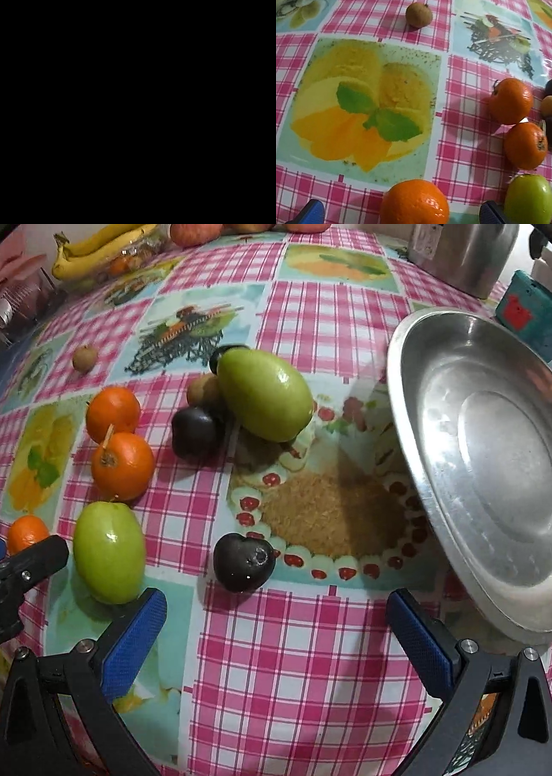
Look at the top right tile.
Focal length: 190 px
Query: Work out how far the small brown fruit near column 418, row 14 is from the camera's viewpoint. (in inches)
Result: ~6.0 in
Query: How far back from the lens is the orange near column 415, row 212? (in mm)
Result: ~82 mm
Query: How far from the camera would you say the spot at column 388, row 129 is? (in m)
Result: ~0.130 m
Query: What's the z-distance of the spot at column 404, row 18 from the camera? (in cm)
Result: ~17.3 cm
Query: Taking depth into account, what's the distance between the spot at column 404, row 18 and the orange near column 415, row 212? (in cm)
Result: ~17.2 cm
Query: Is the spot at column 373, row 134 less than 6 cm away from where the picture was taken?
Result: no
